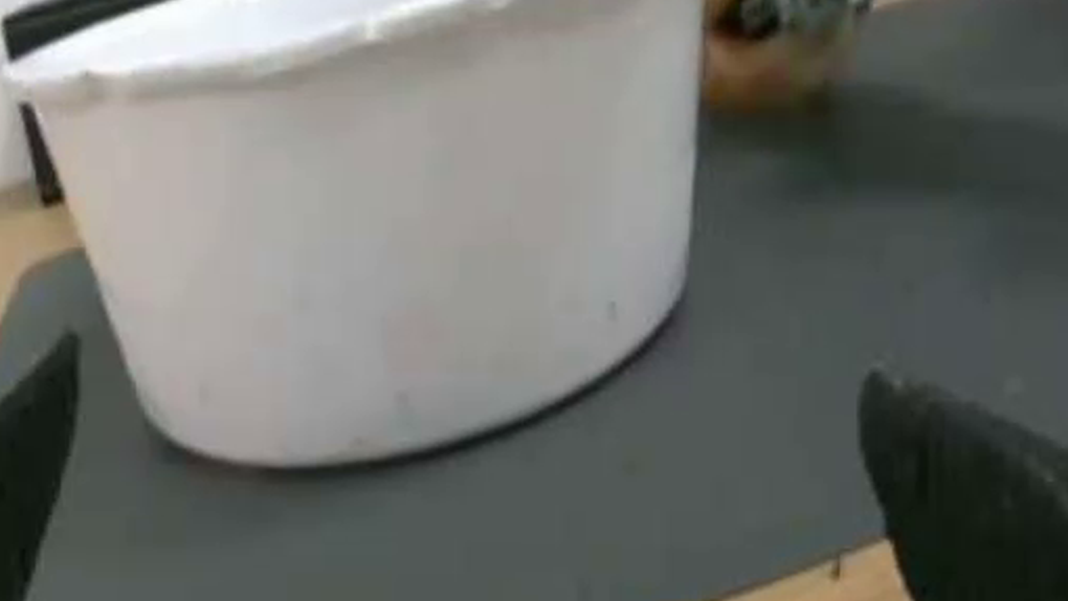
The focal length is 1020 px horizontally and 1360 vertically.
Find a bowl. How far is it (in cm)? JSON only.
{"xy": [388, 191], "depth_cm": 24.3}
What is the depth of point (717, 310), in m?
0.32
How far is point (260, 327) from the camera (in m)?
0.26
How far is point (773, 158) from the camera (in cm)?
42.5
